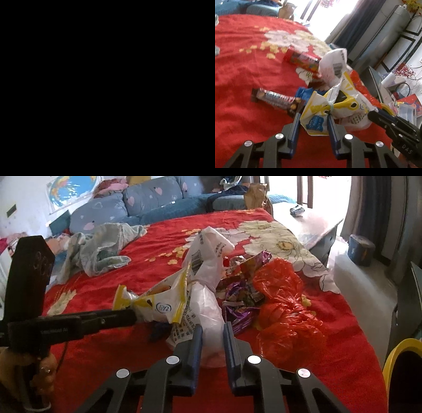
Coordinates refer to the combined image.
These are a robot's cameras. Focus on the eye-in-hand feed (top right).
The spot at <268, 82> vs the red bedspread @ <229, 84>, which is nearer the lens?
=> red bedspread @ <229, 84>
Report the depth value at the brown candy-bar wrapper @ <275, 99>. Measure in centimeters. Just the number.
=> 13.3
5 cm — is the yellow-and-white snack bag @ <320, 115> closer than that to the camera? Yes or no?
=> No.
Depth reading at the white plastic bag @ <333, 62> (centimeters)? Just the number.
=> 18.4
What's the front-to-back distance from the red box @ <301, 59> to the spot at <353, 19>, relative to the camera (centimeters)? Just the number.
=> 143.6
